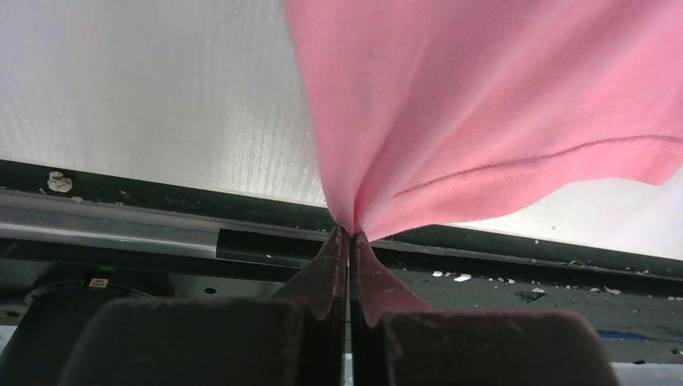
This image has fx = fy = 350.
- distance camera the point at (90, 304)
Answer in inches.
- 6.2 in.
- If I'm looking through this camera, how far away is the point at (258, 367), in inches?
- 1.2 in or so.
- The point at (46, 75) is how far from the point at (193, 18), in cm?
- 5.3 cm
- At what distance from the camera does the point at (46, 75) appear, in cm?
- Approximately 10.9 cm.
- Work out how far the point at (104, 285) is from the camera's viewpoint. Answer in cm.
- 16.4 cm, roughly.
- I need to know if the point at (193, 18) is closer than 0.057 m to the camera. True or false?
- false
